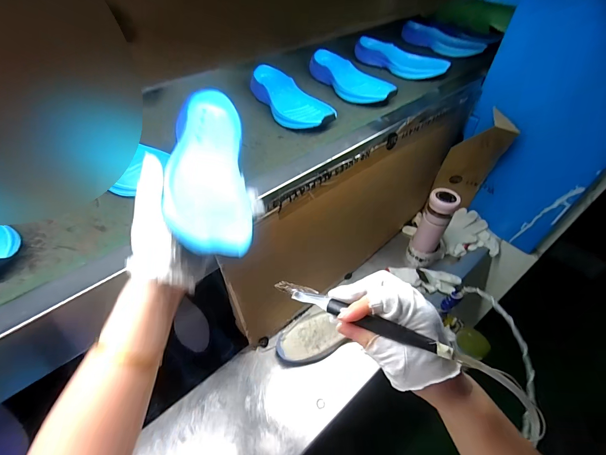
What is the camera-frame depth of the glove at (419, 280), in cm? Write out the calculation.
Edge pixels: (386, 269), (462, 281)
Real size parallel to the image plane ≈ 20.2 cm
Size in the image = √((462 - 386)² + (281 - 269)²) = 77 px
Focal length ≈ 310 px
Depth = focal length · real size / size in the image = 310 · 20.2 / 77 = 81.3 cm
